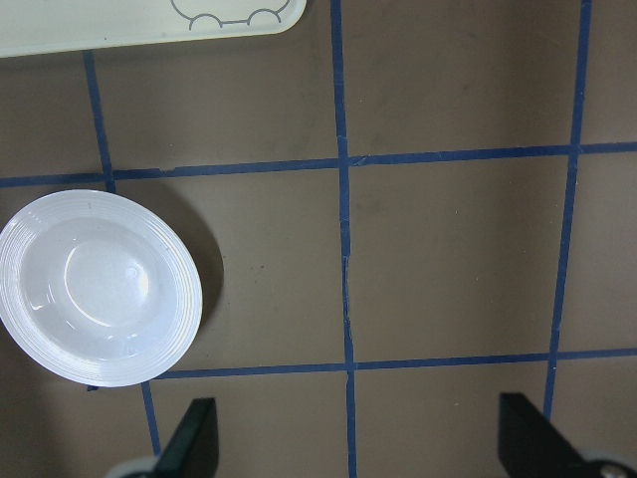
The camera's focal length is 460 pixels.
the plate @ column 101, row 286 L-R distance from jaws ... Left: 25.4 cm
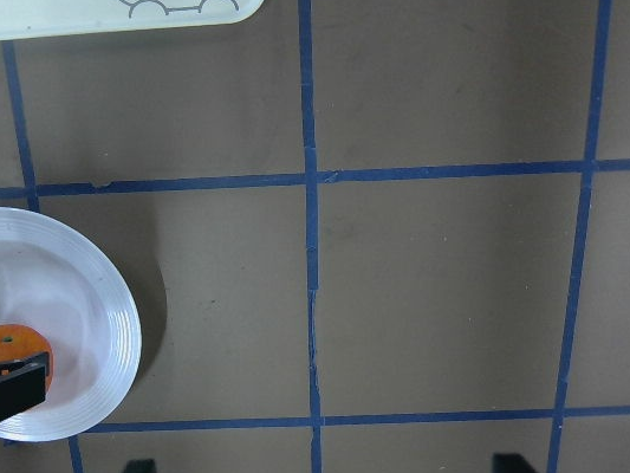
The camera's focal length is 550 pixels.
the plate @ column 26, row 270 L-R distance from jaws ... Left: 23.8 cm
